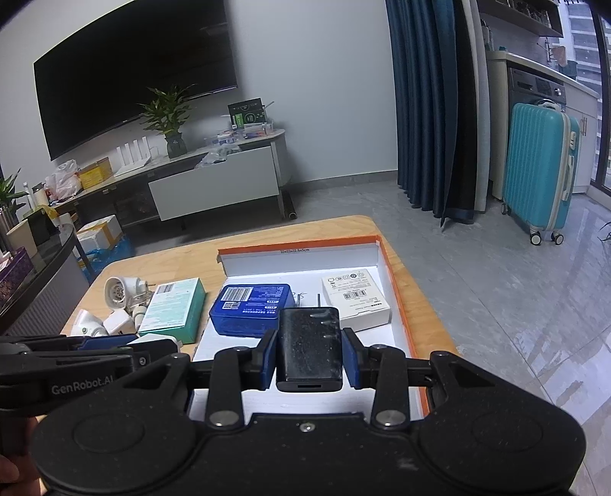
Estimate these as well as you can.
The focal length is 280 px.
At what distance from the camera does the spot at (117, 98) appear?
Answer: approximately 114.5 centimeters
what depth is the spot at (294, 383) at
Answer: approximately 11.7 centimeters
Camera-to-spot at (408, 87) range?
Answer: approximately 118.7 centimeters
